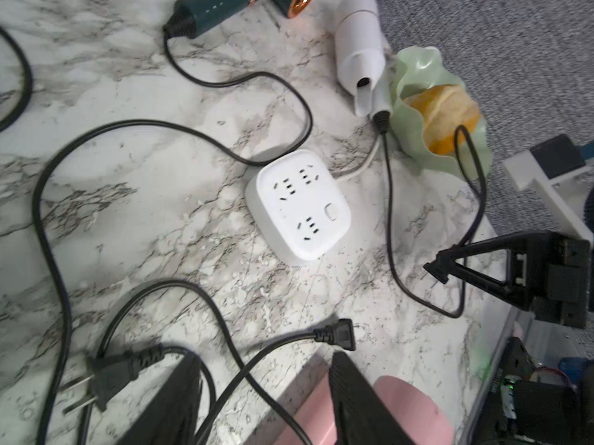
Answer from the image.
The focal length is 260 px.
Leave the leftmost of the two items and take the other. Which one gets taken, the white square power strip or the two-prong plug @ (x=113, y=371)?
The white square power strip

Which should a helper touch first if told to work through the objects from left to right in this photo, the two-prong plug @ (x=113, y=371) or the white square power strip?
The two-prong plug

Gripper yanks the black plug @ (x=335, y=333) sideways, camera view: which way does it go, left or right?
Left

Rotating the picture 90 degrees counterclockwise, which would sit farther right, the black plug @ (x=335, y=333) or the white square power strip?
The black plug

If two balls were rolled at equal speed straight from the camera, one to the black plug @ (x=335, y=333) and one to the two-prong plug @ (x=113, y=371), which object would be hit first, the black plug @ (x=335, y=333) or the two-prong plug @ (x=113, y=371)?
The two-prong plug

